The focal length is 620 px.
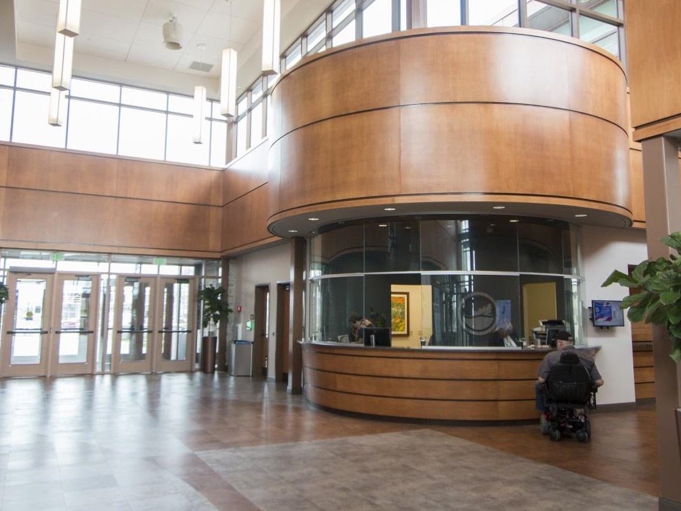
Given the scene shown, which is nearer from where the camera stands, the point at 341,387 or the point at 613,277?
the point at 613,277

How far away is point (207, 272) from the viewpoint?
1429 cm

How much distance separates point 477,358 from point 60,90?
7.28 metres

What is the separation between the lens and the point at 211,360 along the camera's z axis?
44.9 feet

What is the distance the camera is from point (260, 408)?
8.71 metres

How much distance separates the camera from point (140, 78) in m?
15.1

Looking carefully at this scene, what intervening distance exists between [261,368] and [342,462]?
7369 mm

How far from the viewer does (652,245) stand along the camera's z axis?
4.36m

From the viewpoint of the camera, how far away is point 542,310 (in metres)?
8.13

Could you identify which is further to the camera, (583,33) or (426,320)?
(583,33)

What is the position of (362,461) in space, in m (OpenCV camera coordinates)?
(0.20, 1.89, 5.69)

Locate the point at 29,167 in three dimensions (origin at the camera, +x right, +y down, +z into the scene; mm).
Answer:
(-6258, -1763, 12512)

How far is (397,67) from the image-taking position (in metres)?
7.53

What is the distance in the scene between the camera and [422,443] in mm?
6513

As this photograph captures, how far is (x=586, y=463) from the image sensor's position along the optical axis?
5723mm

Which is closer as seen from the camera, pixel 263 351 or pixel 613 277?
pixel 613 277

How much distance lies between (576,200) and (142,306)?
968 cm

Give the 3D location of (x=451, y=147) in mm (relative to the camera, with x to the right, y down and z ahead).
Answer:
(1291, -1260, 7242)

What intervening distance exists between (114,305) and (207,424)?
683 cm

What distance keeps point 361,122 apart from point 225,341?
786 cm

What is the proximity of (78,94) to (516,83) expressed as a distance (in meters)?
11.1

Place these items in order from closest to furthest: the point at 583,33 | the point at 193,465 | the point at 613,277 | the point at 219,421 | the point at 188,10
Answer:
the point at 613,277 → the point at 193,465 → the point at 219,421 → the point at 583,33 → the point at 188,10

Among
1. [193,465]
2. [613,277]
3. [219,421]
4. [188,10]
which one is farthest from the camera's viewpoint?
[188,10]
